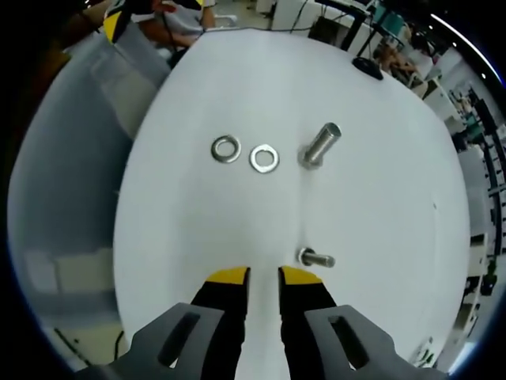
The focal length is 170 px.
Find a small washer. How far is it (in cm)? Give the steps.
Pixel: (262, 148)
Edge pixels: (253, 148), (274, 168)
Apparent size = sqrt((274 - 253)**2 + (168 - 148)**2) = 29 px
Real size ~ 3.4 cm
Depth = focal length * real size / apparent size = 170 * 3.4 / 29 = 19.9 cm
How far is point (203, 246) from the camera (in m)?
0.160
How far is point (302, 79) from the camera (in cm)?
24.2
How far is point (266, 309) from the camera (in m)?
0.150
